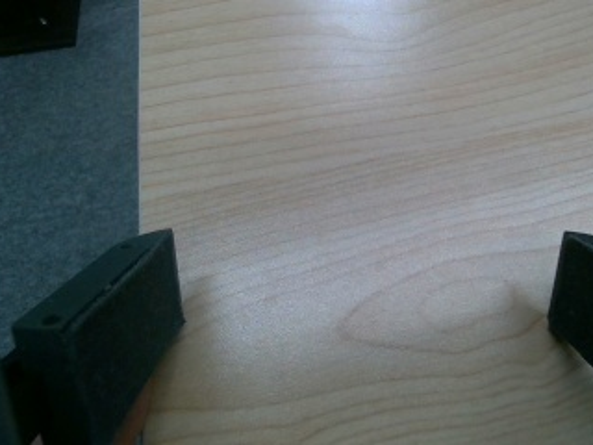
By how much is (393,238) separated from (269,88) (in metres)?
0.07

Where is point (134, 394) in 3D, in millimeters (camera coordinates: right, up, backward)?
(-28, -30, -73)

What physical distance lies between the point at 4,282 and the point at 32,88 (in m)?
0.55

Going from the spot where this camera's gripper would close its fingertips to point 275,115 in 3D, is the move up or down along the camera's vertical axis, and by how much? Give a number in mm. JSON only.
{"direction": "up", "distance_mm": 41}

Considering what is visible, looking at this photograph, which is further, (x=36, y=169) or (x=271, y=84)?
(x=36, y=169)

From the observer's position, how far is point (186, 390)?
0.302ft

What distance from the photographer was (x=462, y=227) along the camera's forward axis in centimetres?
10.5

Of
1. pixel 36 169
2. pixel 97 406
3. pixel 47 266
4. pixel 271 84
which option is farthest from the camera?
pixel 36 169

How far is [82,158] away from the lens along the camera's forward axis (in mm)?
973

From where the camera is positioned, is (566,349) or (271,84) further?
(271,84)

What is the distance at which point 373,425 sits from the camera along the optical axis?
0.279ft

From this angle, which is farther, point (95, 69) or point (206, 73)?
point (95, 69)

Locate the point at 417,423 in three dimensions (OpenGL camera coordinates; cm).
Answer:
(2.6, -4.3, -8.4)

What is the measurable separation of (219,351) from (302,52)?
10.2 cm

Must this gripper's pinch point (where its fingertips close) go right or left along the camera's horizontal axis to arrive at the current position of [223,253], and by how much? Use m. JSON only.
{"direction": "left", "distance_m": 0.038}

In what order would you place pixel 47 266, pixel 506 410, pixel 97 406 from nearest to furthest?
pixel 97 406, pixel 506 410, pixel 47 266

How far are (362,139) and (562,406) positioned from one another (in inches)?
3.34

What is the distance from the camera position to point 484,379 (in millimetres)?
87

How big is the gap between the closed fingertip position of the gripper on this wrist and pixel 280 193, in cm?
2.8

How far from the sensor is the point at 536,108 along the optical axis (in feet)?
0.40

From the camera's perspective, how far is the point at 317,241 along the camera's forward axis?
4.20 inches

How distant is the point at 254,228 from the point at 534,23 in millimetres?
128

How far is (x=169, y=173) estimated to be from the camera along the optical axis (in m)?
0.12

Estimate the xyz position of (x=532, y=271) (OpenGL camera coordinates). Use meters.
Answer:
(0.060, -0.013, -0.098)

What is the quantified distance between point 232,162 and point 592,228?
0.335 feet

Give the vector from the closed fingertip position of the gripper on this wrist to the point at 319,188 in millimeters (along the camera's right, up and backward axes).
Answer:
(-12, 17, -2)

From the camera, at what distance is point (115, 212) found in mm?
897
